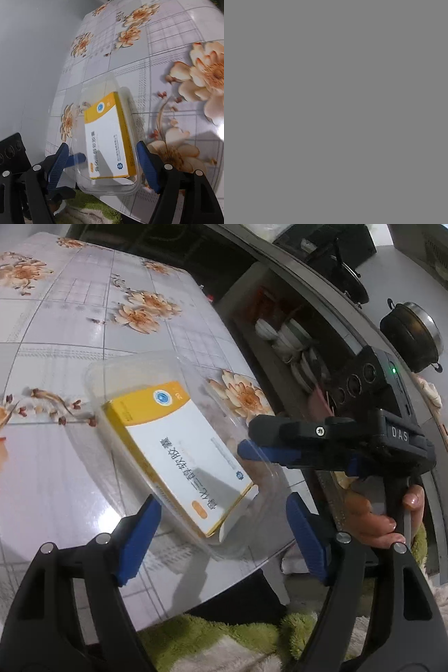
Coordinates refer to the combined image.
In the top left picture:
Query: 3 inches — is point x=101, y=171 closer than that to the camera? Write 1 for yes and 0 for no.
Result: 0
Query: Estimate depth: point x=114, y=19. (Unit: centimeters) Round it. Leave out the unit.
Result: 30
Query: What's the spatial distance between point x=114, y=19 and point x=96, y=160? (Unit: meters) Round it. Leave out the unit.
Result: 0.40
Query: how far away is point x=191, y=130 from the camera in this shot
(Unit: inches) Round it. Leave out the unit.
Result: 4
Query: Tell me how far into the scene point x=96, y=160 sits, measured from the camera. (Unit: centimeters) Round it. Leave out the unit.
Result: 15
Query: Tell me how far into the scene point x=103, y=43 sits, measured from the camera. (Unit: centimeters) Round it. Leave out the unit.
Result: 29
